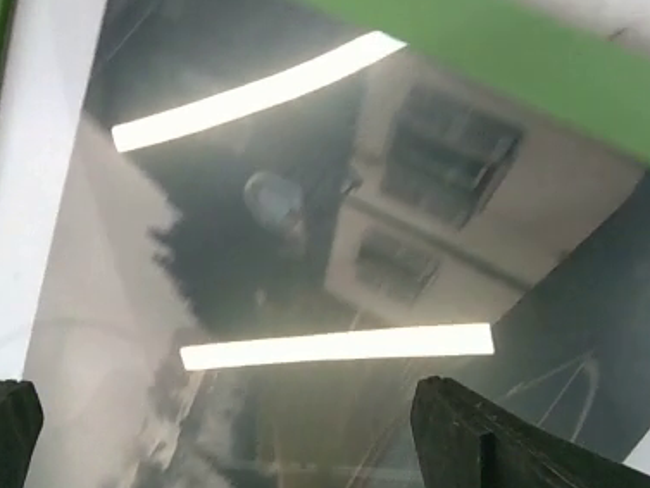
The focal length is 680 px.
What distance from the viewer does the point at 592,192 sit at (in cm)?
20.8

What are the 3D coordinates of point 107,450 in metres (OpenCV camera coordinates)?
(-0.100, 0.095, 0.297)

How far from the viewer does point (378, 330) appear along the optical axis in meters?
0.240

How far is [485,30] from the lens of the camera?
0.207 meters

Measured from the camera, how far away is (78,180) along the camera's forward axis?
267 mm

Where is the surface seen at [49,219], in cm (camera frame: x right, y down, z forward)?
(-11.6, -1.0, 27.6)

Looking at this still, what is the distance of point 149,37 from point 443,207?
0.393 ft

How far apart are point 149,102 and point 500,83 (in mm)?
122

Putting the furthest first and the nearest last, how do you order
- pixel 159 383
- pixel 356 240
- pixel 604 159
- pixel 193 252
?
pixel 159 383
pixel 193 252
pixel 356 240
pixel 604 159

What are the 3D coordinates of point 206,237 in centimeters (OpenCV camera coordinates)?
(-4.5, -0.2, 25.4)

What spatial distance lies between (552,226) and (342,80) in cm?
7.9

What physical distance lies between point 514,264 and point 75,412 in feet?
0.670

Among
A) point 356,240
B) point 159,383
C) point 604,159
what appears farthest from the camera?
point 159,383

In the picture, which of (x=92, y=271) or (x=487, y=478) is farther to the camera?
(x=92, y=271)

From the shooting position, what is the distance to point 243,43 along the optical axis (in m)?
0.232

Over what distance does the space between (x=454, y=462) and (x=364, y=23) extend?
14.4cm

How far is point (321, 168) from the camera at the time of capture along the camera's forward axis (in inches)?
9.17

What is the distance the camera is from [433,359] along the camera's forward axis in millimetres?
236

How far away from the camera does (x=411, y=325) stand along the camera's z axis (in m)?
0.235

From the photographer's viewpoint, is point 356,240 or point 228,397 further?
point 228,397

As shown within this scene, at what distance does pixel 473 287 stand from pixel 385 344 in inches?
1.45

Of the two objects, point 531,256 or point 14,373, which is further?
point 14,373

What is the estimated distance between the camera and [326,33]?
22.2cm
